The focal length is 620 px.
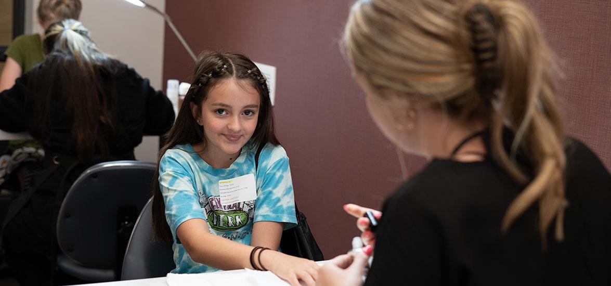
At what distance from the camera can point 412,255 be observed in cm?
69

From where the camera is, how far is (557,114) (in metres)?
0.75

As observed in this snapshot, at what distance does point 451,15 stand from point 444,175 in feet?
0.66

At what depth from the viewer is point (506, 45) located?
0.73m

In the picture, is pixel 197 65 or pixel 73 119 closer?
pixel 197 65

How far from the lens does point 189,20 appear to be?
4141mm

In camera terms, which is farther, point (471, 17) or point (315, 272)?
point (315, 272)

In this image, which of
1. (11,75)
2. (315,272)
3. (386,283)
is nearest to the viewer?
(386,283)

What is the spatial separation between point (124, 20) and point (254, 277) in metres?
3.67

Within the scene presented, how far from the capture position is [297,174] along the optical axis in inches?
113

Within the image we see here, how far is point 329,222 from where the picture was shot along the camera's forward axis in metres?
2.60

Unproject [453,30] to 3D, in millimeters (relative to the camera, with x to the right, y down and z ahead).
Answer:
(179, -136, 747)

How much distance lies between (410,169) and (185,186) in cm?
85

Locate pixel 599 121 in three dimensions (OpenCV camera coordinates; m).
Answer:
(0.68, -0.05, 1.43)

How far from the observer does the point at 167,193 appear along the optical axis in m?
1.54

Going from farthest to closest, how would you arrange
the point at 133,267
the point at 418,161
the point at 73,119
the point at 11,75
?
the point at 11,75, the point at 73,119, the point at 418,161, the point at 133,267

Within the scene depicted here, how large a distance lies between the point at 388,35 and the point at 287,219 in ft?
3.08

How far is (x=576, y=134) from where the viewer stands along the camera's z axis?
1.50m

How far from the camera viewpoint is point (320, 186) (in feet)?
8.82

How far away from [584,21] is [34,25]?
3909mm

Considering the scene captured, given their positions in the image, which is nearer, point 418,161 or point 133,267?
point 133,267

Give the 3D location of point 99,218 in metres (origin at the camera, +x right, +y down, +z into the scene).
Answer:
(-0.71, 0.26, 2.14)

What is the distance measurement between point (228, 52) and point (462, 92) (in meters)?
1.10
